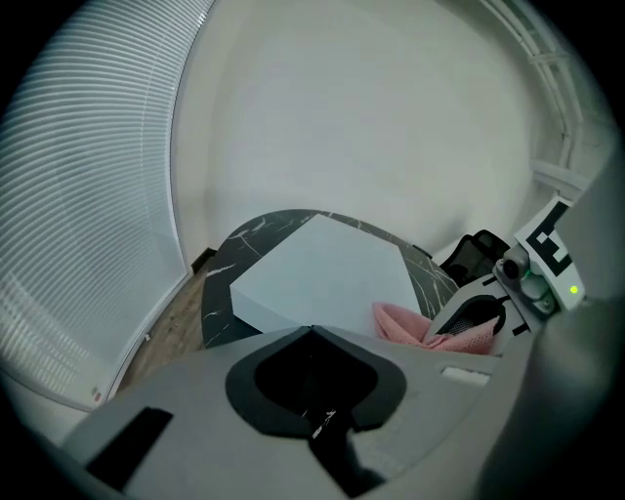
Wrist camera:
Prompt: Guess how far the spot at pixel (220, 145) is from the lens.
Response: Looks like 71.3 cm.

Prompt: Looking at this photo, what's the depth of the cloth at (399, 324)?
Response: It's 13.5 cm away.

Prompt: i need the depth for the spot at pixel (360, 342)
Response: The spot at pixel (360, 342) sits about 7.1 cm away.

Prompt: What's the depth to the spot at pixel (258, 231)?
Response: About 35.2 cm.

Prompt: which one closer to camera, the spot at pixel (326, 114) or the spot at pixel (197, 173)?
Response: I'd say the spot at pixel (326, 114).

